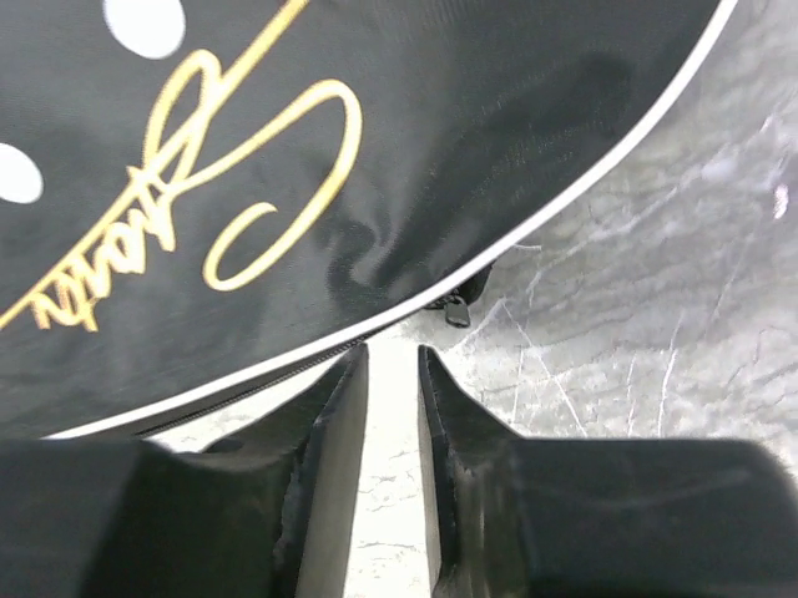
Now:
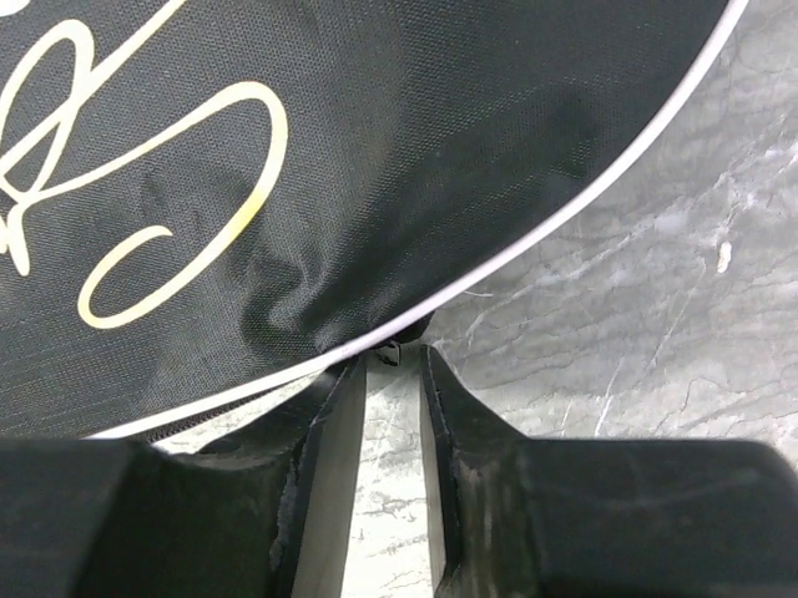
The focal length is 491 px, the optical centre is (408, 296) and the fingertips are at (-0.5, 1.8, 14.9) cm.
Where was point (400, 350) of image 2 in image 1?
[467, 307]
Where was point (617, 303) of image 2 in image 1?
[672, 254]
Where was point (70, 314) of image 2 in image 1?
[200, 280]
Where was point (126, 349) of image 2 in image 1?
[240, 306]
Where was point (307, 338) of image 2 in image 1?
[381, 291]
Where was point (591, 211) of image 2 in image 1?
[636, 165]
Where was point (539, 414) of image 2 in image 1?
[603, 369]
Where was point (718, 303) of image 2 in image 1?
[780, 248]
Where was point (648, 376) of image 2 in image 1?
[713, 328]
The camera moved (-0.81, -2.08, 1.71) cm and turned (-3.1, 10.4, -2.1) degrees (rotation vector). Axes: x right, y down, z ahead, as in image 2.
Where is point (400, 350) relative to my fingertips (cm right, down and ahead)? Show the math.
Match in image 1: (467, 307)
Lens distortion: small
Corrected for the turn = (467, 307) rotated by (3.1, -10.4, 2.1) degrees = (378, 281)
Shift in y = 281 − 350 = -69 px
Pixels from centre = 281 − 296 = -15 px
Depth = (focal length × move down − pixels from centre × move ahead) ÷ shift = (491 × (-2.08) − (-15) × 1.71) ÷ (-69) = (-1021.28 − (-25.65)) ÷ (-69) = -995.63 ÷ (-69) = 14.4 cm
Right of the camera = (x − centre x) × depth ÷ focal length = (400 − 408) × 14.4 ÷ 491 = -0.2 cm
Down from the camera = (y − centre y) × depth ÷ focal length = (350 − 296) × 14.4 ÷ 491 = 1.6 cm
From the fingertips = (right, down, depth) − fingertips = (-0.2, 1.6, 14.4) − (-0.5, 1.8, 14.9) = (0.3, -0.2, -0.5) cm
Between the fingers? yes
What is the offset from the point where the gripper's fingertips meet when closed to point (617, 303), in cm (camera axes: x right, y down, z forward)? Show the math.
Match in image 1: (672, 254)
Lens distortion: small
Corrected for the turn = (672, 254) rotated by (3.1, -10.4, 2.1) degrees = (569, 239)
Shift in y = 239 − 303 = -64 px
Pixels from centre = 239 − 296 = -57 px
Depth = (focal length × move down − pixels from centre × move ahead) ÷ shift = (491 × (-2.08) − (-57) × 1.71) ÷ (-64) = (-1021.28 − (-97.47)) ÷ (-64) = -923.81 ÷ (-64) = 14.4 cm
Right of the camera = (x − centre x) × depth ÷ focal length = (617 − 408) × 14.4 ÷ 491 = 6.1 cm
Down from the camera = (y − centre y) × depth ÷ focal length = (303 − 296) × 14.4 ÷ 491 = 0.2 cm
From the fingertips = (right, down, depth) − fingertips = (6.1, 0.2, 14.4) − (-0.5, 1.8, 14.9) = (6.6, -1.6, -0.5) cm
Between the fingers? no
